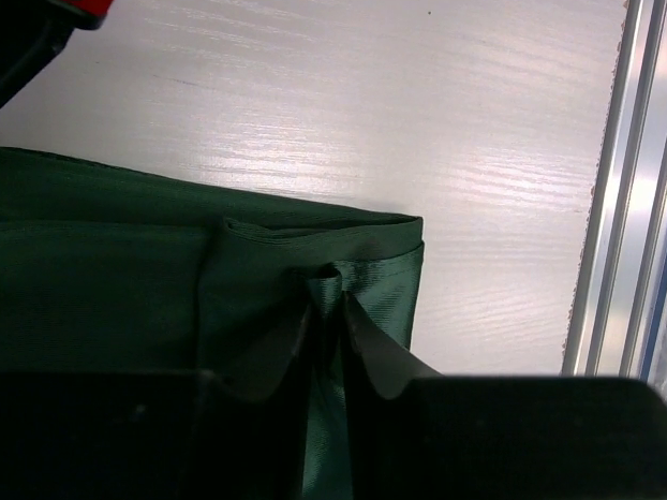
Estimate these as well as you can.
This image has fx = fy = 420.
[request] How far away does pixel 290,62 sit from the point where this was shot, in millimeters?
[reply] 139 millimeters.
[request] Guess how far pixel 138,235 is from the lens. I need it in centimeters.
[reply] 12.3 centimeters.
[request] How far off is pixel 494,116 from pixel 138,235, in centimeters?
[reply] 14.4 centimeters.
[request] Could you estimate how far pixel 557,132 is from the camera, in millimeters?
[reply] 190 millimeters.
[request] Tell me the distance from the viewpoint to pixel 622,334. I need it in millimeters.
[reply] 238 millimeters.
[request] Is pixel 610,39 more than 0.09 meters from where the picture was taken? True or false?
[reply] True.
